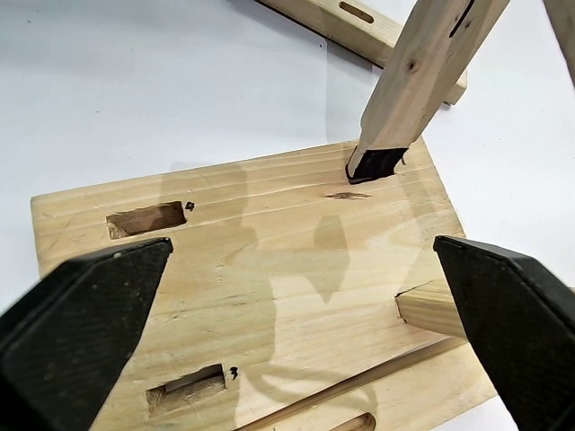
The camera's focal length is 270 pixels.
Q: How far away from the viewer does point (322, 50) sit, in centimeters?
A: 23.4 cm.
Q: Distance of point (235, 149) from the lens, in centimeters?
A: 19.5 cm.
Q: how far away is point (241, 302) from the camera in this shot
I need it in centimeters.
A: 14.1 cm.
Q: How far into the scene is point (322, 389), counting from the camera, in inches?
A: 5.5 in.
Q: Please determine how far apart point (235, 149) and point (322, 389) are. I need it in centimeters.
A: 16.0 cm.
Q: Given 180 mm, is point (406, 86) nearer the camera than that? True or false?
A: True.
